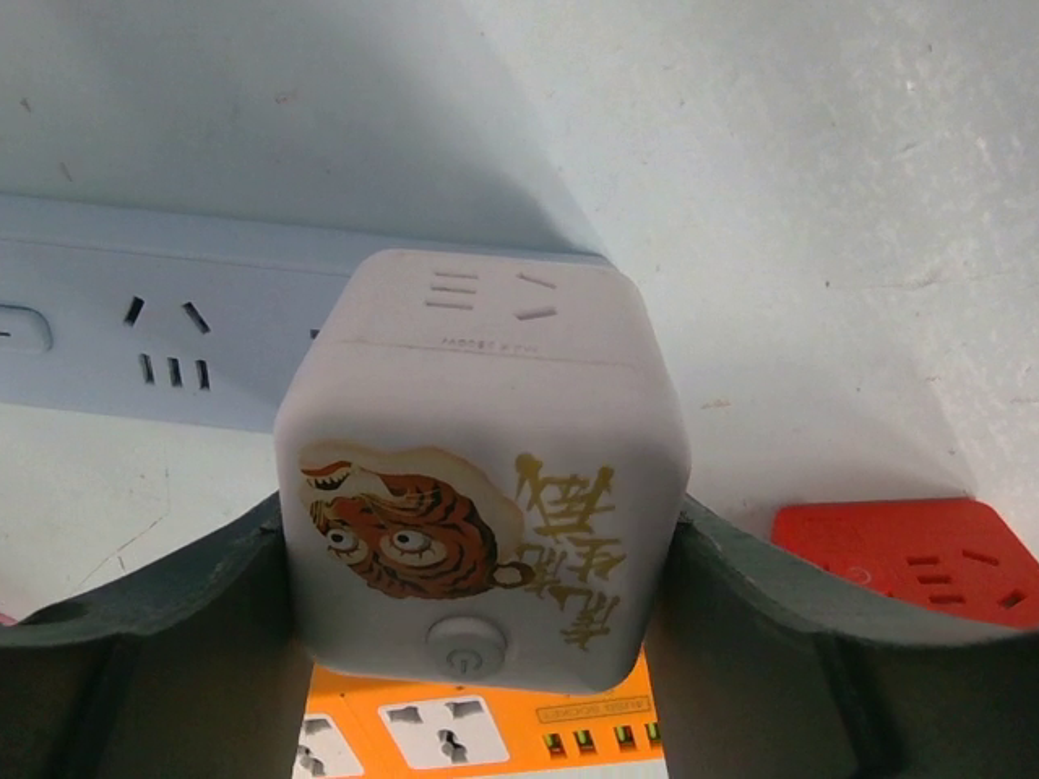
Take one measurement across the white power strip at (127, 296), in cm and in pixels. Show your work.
True size ≈ 4.7 cm
Opposite edges: (115, 413), (137, 212)
Size in pixels = √((137 - 115)² + (413 - 212)²) = 202 px
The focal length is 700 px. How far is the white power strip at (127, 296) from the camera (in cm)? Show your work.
Depth = focal length × true size / size in pixels = 700 × 4.7 / 202 = 16.3 cm
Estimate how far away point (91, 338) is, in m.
0.152
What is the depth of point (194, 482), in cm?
20.9
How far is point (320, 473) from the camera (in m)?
0.094
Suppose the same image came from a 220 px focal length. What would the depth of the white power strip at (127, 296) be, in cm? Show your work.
Depth = focal length × true size / size in pixels = 220 × 4.7 / 202 = 5.1 cm
